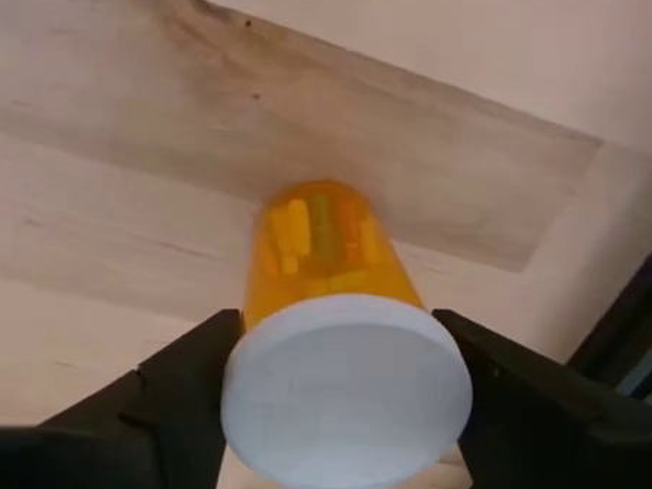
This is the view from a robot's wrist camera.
**Which is farther from the spot the photo was taken from, the spot at pixel <54, 396> or the orange bottle at <325, 251>?
(A) the orange bottle at <325, 251>
(B) the spot at pixel <54, 396>**
B

**Between the spot at pixel <54, 396> and the orange bottle at <325, 251>, how far is it?
(A) 1.4 in
(B) 2.2 in
(C) 3.3 in
(D) 5.1 in**
D

**The spot at pixel <98, 342> vs the spot at pixel <265, 296>: is the first one nearer the camera?
(A) No
(B) Yes**
A

**Quick one: the spot at pixel <409, 112> or the spot at pixel <198, 478>, which is farther out from the camera?
(A) the spot at pixel <409, 112>
(B) the spot at pixel <198, 478>**
A

**How far into the scene is the spot at pixel <287, 248>, counting from the camera?
(A) 7.9 in
(B) 4.2 in**
B

**I'd like the distance from the camera to the spot at pixel <0, 134>.
(A) 4.7 in
(B) 10.2 in**
A

